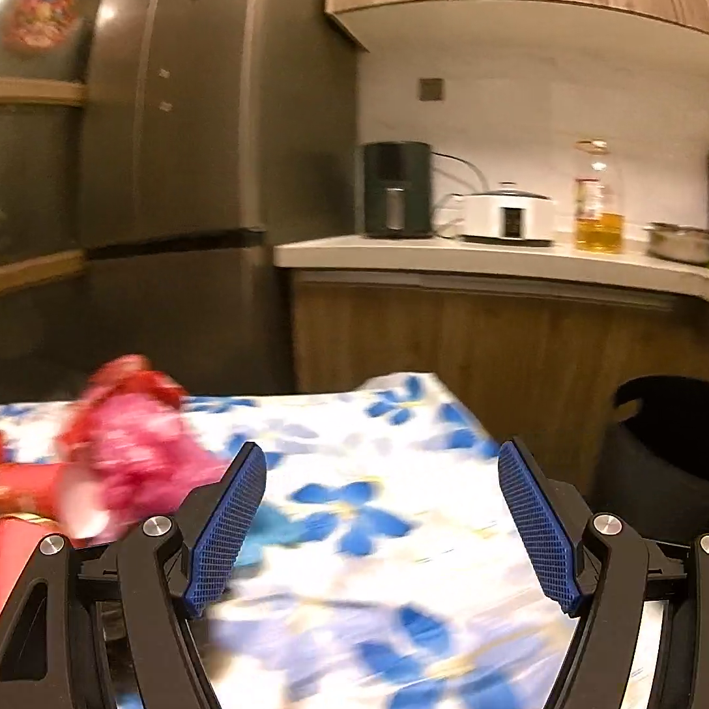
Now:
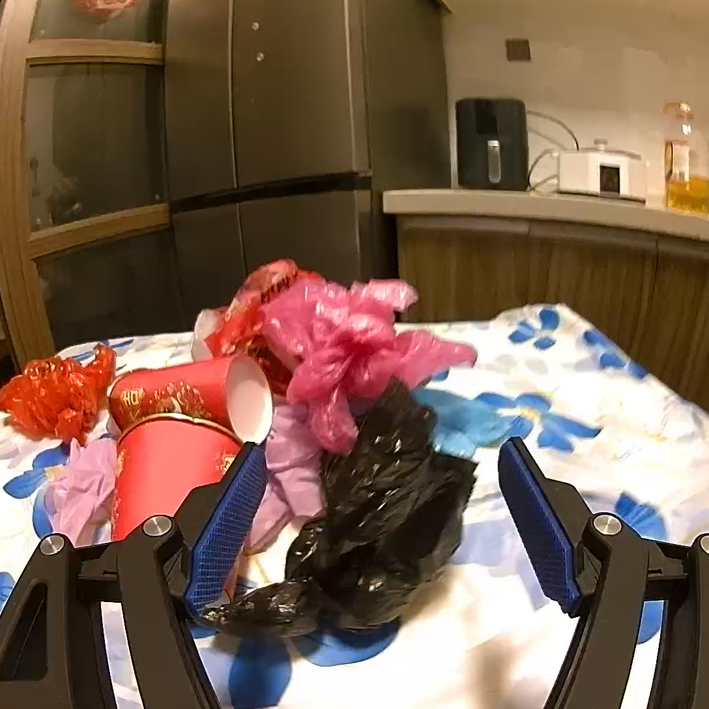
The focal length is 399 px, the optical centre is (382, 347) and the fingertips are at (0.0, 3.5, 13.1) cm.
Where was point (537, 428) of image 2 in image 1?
[342, 528]
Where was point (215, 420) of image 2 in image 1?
[55, 518]
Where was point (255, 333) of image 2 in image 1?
[90, 437]
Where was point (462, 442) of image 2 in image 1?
[255, 544]
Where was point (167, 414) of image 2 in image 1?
[17, 514]
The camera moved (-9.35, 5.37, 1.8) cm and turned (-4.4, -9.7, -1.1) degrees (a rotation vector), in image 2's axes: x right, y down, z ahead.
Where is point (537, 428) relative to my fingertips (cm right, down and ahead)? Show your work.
Same point in image 1: (342, 528)
Lens distortion: too large to triangulate
Depth by eye: about 26.3 cm
Right of the camera: about 10.9 cm
Down from the camera: about 5.7 cm
Offset = (right, down, depth) - fingertips = (10.9, 5.7, 26.3) - (0.0, 3.5, 13.1) = (10.9, 2.2, 13.2) cm
Between the fingers? no
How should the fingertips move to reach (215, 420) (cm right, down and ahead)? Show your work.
Same point in image 1: (55, 518)
Lens distortion: too large to triangulate
Depth by eye: about 19.3 cm
Right of the camera: about -8.8 cm
Down from the camera: about 3.8 cm
Offset = (right, down, depth) - fingertips = (-8.8, 3.8, 19.3) - (0.0, 3.5, 13.1) = (-8.8, 0.3, 6.2) cm
Between the fingers? no
